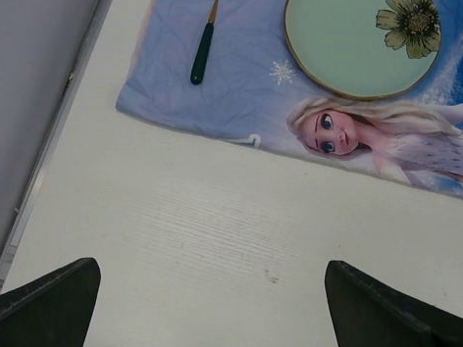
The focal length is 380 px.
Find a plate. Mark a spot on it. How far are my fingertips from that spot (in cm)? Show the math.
Where the fingertips would meet: pixel (212, 265), depth ≈ 14.9 cm
Plate: pixel (364, 38), depth ≈ 48.3 cm
Ahead = object depth - fingertip depth = 48.3 - 14.9 = 33.4 cm
Right of the fingertips ≈ 18.1 cm
Down from the fingertips ≈ -25.0 cm
Distance = √(ahead² + right² + down²) = √(33.4² + 18.1² + (-25.0)²) = 45.5 cm
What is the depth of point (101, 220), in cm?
43.6
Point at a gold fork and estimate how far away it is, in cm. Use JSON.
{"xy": [198, 73], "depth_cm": 46.4}
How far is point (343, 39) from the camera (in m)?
0.482
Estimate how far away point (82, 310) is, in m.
0.133
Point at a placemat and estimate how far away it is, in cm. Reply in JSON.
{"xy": [447, 129], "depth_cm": 46.8}
